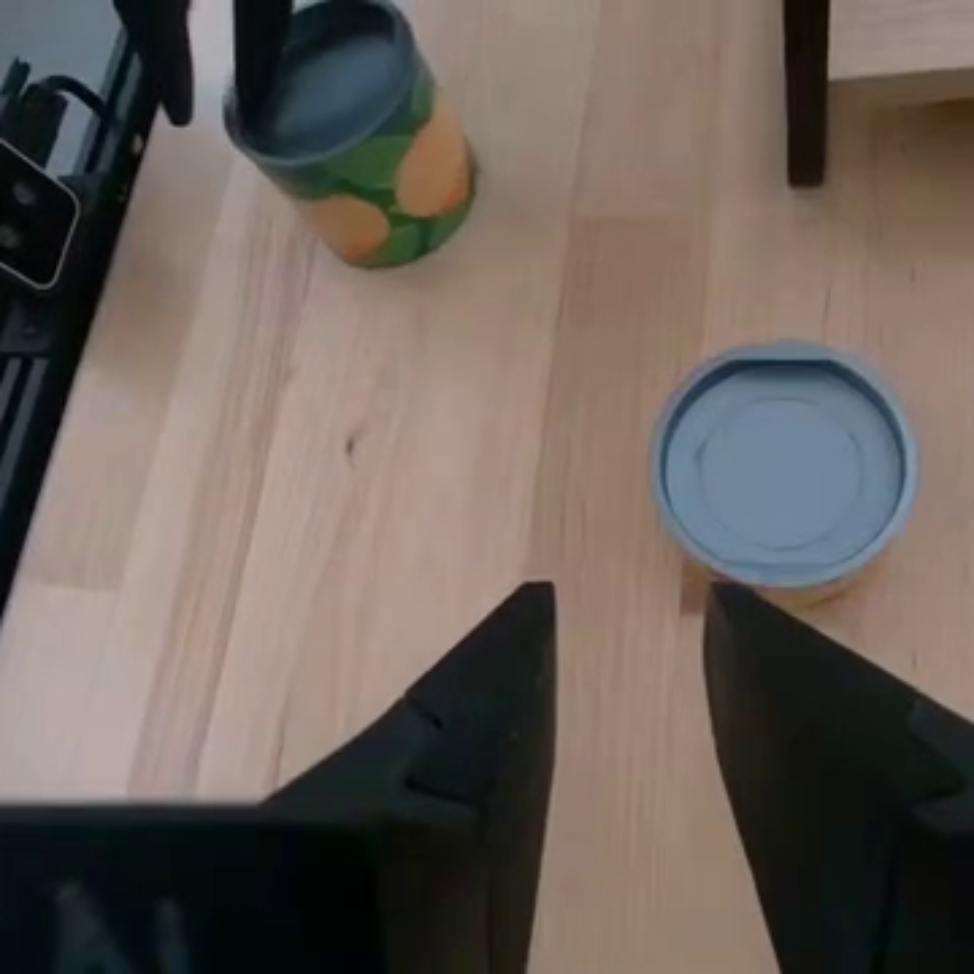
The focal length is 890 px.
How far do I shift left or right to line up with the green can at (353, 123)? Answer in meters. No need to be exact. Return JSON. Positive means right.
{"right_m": -0.07}
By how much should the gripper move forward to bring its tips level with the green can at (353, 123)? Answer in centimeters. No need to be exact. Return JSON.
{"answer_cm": 18}
